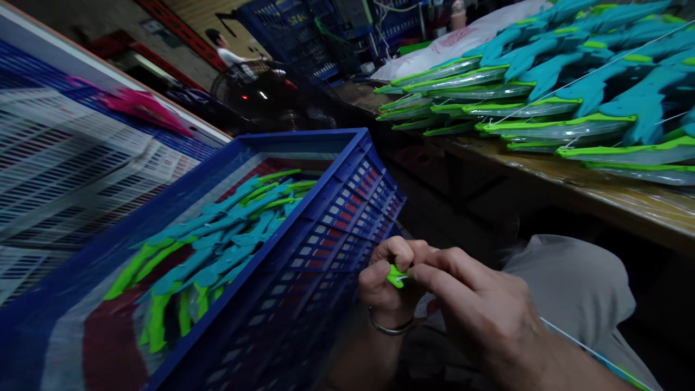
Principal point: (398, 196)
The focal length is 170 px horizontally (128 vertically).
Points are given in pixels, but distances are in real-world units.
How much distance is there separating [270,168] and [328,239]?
0.635 m

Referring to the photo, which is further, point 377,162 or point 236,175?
point 236,175

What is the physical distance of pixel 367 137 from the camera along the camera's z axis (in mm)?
416

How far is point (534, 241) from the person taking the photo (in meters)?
0.357

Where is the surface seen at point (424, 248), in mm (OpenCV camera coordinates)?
(27, 71, 178)

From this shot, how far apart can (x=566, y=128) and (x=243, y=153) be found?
980mm

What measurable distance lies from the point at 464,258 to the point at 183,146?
2.622 meters

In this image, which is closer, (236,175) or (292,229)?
(292,229)

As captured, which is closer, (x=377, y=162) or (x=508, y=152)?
(x=508, y=152)

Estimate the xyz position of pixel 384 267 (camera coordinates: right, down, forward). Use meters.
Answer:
(-0.012, 0.087, 0.160)

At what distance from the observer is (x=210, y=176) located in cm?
63.5

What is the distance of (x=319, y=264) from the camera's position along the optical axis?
0.384 m

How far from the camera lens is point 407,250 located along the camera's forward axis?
172 millimetres

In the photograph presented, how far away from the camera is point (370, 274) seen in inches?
6.31

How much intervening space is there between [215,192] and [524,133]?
986 mm

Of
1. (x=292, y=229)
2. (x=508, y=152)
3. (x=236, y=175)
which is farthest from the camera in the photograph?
(x=236, y=175)

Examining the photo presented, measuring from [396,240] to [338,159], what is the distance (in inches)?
10.72

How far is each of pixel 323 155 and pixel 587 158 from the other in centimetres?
63.3

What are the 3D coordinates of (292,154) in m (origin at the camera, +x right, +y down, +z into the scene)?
(-0.400, -0.206, 0.654)

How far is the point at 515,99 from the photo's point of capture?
13.79 inches

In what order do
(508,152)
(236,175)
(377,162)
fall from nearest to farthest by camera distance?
(508,152) → (377,162) → (236,175)

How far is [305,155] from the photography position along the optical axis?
636 millimetres

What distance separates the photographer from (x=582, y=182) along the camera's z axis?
309 mm
